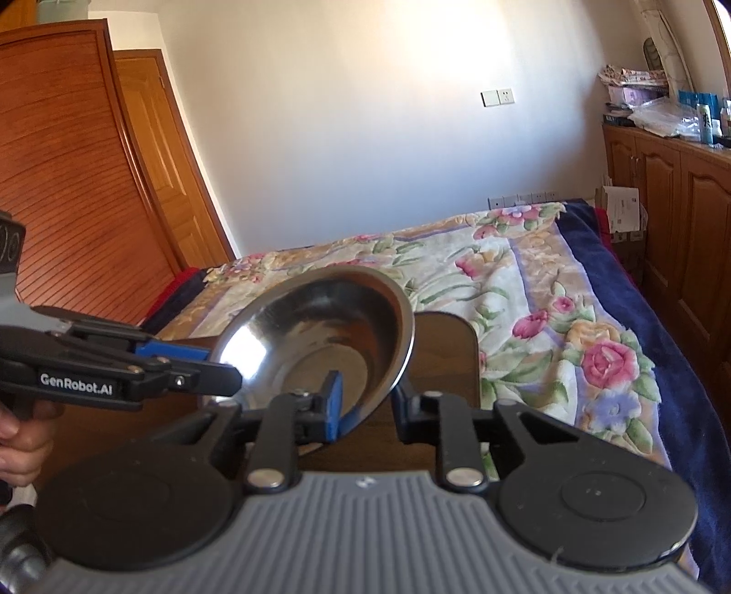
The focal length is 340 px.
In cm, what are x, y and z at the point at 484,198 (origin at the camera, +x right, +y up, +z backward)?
(64.0, 56.2, -174.2)

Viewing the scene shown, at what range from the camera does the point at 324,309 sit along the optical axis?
19.1 centimetres

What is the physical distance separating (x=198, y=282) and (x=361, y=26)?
1543 millimetres

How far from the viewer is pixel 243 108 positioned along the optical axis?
1.752 m

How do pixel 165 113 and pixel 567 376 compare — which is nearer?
pixel 567 376

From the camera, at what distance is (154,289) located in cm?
113.0

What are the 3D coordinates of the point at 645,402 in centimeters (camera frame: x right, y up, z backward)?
(41.2, -15.3, -36.0)

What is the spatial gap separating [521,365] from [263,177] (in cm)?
193.7

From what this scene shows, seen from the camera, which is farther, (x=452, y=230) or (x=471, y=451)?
(x=452, y=230)

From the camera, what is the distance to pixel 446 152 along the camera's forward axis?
1.665m

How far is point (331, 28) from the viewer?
1.409 meters

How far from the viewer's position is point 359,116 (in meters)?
1.663

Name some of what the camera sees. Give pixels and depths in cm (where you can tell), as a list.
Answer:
- wooden wardrobe (78, 183)
- bowl (320, 338): 18.9 cm

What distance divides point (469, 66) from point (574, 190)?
0.878 metres

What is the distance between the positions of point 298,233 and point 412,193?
0.787m

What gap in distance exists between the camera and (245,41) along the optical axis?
4.935 ft

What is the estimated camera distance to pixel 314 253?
4.246 ft

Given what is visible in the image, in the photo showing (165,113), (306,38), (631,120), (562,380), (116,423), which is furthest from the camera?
(165,113)
